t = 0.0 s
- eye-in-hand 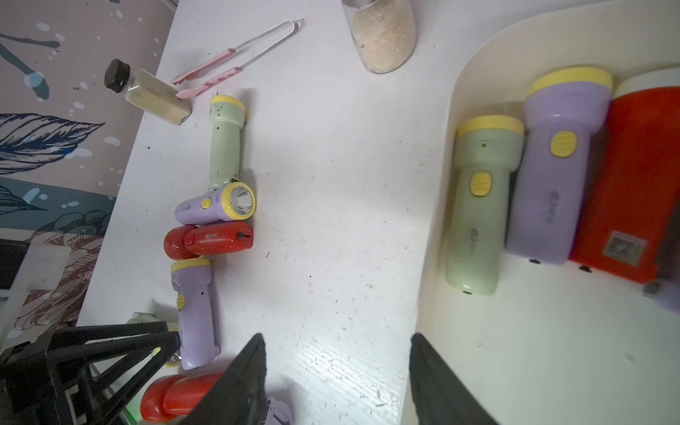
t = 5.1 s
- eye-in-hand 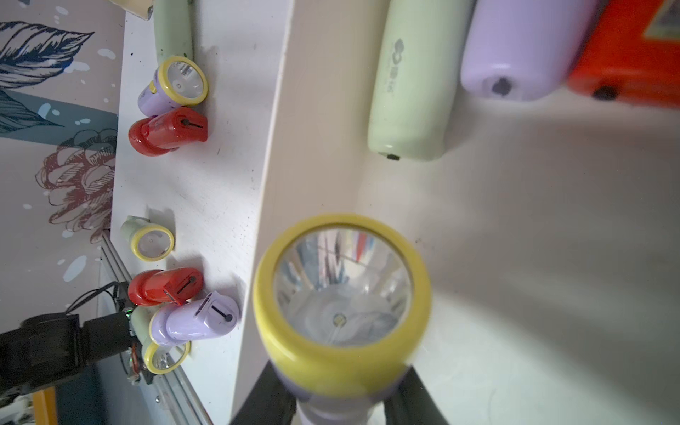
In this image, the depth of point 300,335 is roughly 56 millimeters.
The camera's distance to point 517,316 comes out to 107 millimeters.
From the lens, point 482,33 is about 86 millimeters away.
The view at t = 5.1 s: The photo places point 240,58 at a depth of 237 millimeters.
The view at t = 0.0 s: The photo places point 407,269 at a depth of 224 millimeters.
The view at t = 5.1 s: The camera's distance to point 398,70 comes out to 100 millimeters.
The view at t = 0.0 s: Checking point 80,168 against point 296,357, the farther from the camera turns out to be point 80,168.
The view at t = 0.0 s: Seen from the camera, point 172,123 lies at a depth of 425 millimeters.
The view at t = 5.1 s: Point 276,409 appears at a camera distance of 65 millimeters.
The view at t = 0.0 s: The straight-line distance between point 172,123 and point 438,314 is 497 millimeters.
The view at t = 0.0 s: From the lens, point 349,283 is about 247 millimeters away.
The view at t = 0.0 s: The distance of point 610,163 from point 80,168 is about 784 millimeters.
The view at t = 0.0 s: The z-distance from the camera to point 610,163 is 151 millimeters.
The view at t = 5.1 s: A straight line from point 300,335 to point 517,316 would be 104 millimeters long.
